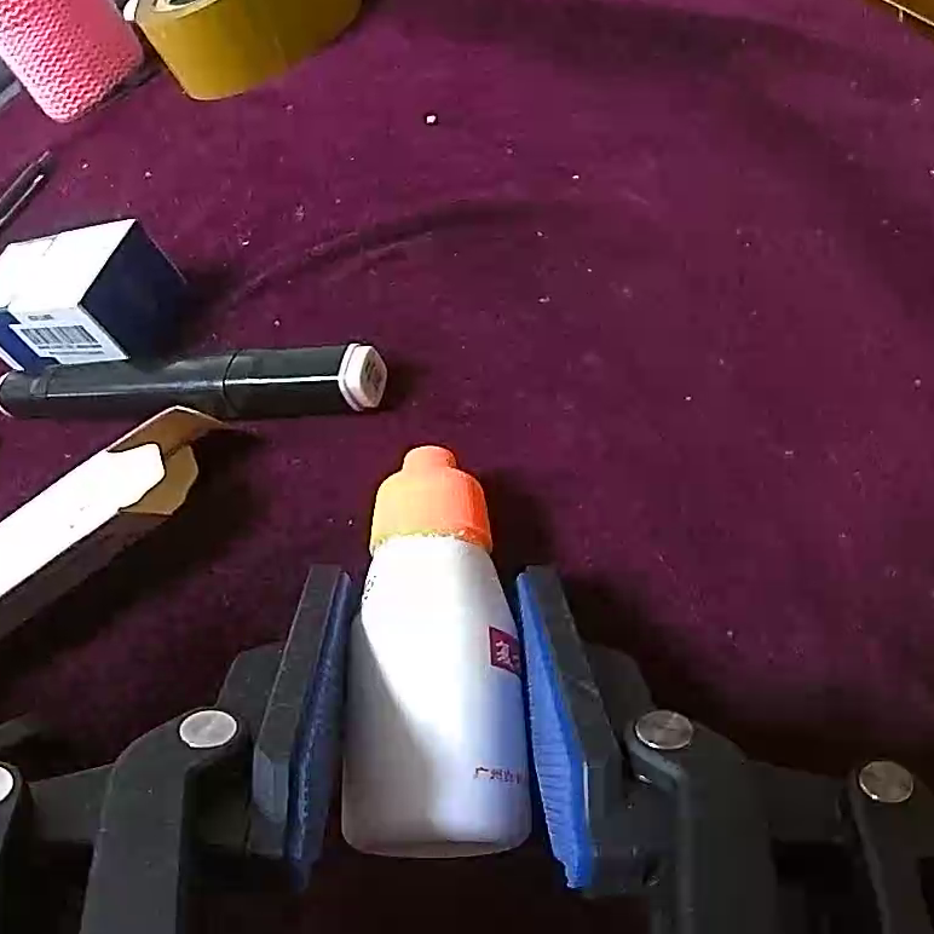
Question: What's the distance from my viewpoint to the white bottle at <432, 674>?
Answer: Looks like 10.1 centimeters.

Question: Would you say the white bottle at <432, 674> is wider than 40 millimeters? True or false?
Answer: False.

